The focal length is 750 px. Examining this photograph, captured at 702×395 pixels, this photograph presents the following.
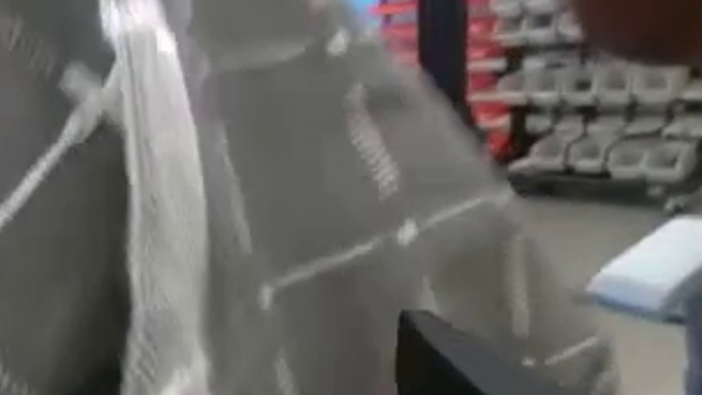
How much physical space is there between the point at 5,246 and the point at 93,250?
1.1cm

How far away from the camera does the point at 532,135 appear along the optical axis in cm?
359.5

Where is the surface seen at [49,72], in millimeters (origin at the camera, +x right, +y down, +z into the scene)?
(-38, -16, 90)

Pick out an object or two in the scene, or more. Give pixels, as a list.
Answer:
- towel (162, 209)

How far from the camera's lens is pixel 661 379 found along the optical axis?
1.922m

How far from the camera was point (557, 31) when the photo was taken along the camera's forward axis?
11.417 ft

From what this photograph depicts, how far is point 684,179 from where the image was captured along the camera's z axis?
10.910 ft

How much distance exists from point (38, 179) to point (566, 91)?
357.3 cm

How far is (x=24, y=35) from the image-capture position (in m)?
0.090

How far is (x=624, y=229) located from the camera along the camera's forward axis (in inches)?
119.18

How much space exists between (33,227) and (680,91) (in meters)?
3.539

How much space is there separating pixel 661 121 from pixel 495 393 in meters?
3.544

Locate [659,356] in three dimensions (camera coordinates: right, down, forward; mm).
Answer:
(772, 408, 2027)

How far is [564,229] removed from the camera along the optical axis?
306.3 cm

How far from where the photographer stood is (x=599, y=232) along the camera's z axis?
3011 millimetres
